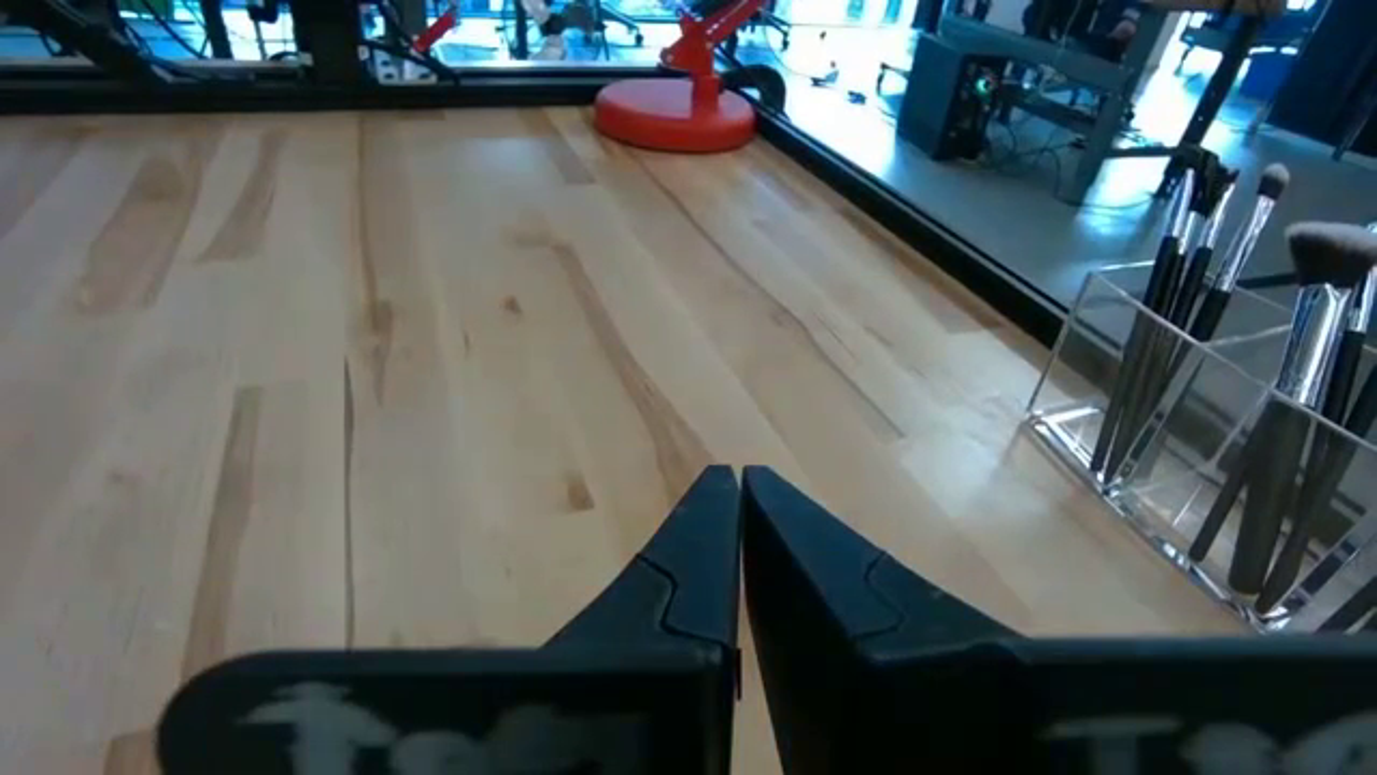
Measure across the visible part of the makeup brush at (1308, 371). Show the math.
Actual size ≈ 12.0 cm
Edges: (1275, 548), (1336, 225)
Size in the image = √((1336 - 1275)² + (548 - 225)²) = 329 px
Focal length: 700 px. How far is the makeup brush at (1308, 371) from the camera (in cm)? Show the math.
Depth = focal length × actual size / size in the image = 700 × 12.0 / 329 = 25.5 cm
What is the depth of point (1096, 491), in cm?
29.7
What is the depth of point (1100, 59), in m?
2.980
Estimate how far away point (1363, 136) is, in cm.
362.1
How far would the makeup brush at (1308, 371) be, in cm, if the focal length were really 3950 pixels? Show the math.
Depth = focal length × actual size / size in the image = 3950 × 12.0 / 329 = 144.1 cm
